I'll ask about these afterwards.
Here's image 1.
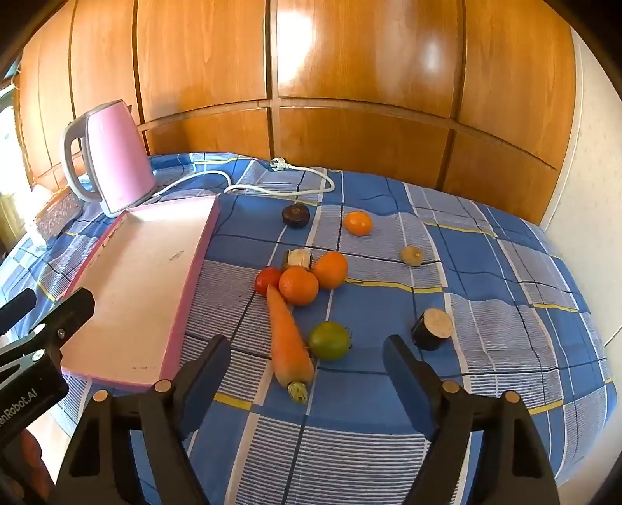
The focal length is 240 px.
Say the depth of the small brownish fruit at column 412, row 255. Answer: 10.6 inches
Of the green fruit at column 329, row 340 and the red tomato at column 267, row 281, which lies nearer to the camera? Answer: the green fruit
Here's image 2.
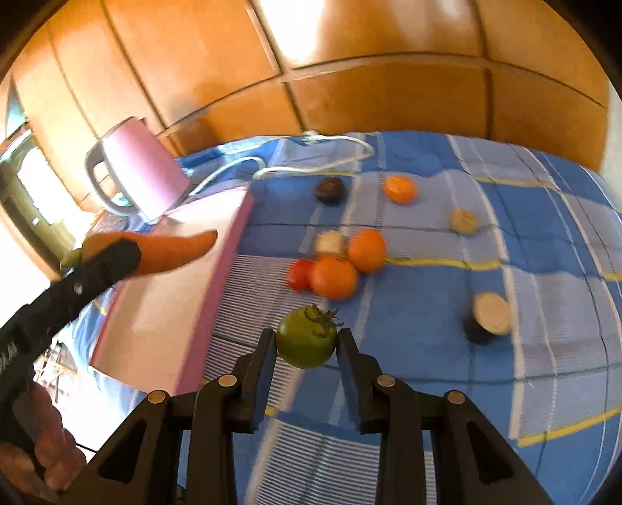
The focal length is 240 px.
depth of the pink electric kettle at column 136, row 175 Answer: 14.1 inches
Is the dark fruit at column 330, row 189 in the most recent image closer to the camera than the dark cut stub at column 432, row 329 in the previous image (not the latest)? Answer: no
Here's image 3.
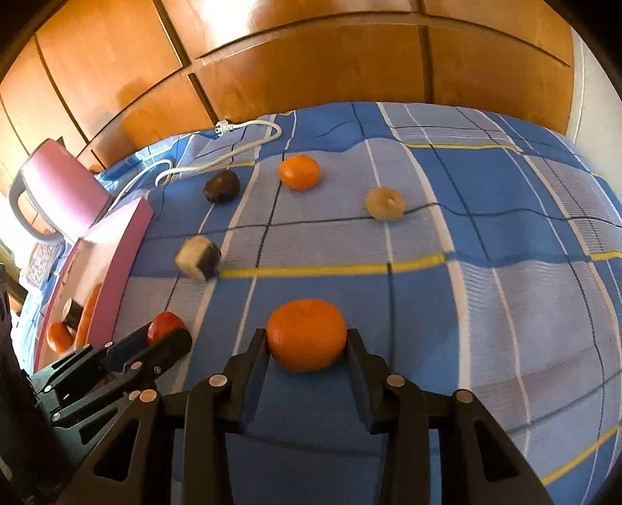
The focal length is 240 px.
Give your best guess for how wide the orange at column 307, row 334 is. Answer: 1.4 inches
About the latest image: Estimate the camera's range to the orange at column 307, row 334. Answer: 3.9 inches
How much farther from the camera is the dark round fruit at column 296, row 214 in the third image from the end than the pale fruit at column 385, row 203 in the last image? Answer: 6.7 inches
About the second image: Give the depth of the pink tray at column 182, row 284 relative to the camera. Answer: 10.9 inches
